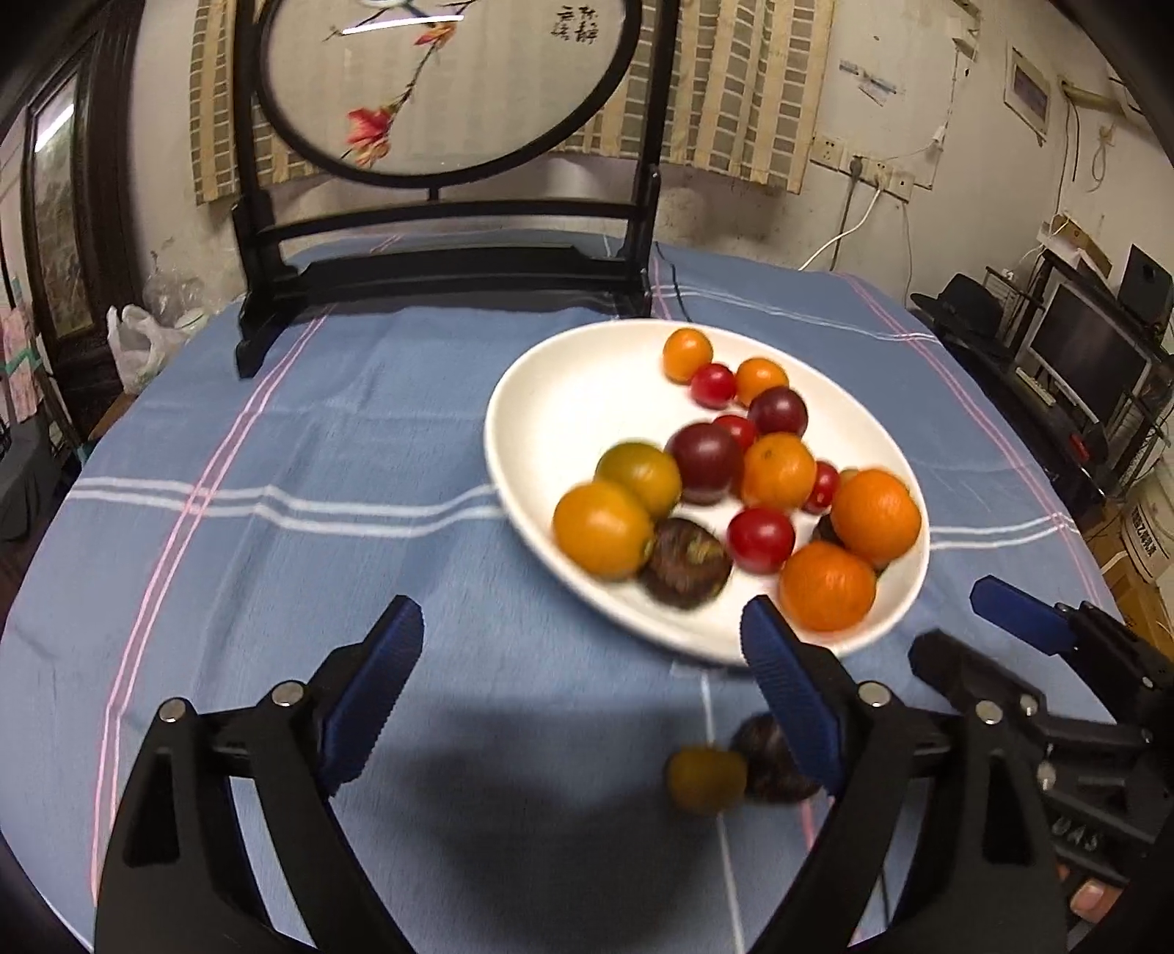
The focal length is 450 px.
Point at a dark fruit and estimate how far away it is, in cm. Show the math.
Pixel: (706, 455)
Edge pixels: (694, 423), (720, 499)
Apparent span = √((720 − 694)² + (499 − 423)²) = 80 px
Actual span ≈ 3.9 cm
Depth = focal length × actual span ÷ apparent span = 450 × 3.9 ÷ 80 = 21.9 cm
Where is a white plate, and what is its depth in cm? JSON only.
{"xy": [588, 389], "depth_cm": 27.9}
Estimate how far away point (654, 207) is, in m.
0.309
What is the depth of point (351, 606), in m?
0.175
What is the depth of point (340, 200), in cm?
80.8
